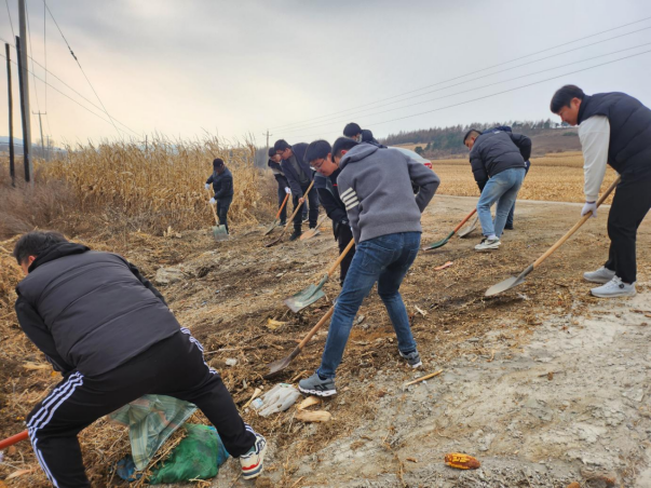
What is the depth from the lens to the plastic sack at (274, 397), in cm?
260.2
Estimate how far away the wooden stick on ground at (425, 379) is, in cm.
256.5
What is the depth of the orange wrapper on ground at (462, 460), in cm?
180.3
